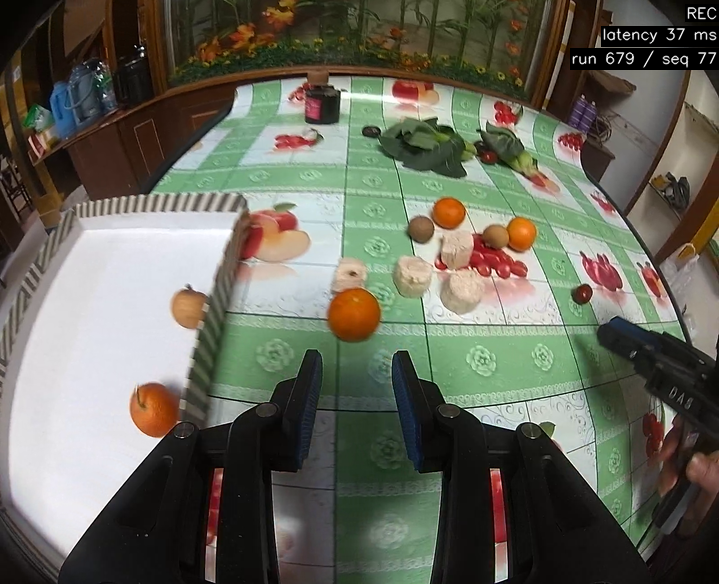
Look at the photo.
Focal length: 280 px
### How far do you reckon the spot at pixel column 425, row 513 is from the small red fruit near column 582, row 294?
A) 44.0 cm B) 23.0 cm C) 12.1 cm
B

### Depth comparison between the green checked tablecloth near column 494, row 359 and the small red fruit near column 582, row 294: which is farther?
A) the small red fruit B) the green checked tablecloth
A

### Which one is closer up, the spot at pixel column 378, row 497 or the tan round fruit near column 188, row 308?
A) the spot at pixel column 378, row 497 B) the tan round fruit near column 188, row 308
A

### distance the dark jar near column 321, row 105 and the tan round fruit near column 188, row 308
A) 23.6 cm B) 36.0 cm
B

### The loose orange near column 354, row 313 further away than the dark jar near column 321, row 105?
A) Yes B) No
B

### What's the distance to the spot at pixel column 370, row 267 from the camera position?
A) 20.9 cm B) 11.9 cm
A

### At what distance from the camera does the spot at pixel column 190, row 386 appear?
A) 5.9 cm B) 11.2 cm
B

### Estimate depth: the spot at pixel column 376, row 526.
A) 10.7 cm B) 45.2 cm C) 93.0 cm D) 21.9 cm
A

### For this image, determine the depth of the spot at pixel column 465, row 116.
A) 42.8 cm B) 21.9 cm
A

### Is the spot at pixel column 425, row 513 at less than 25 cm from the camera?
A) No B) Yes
B

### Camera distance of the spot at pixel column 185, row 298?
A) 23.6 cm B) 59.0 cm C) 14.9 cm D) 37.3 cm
C

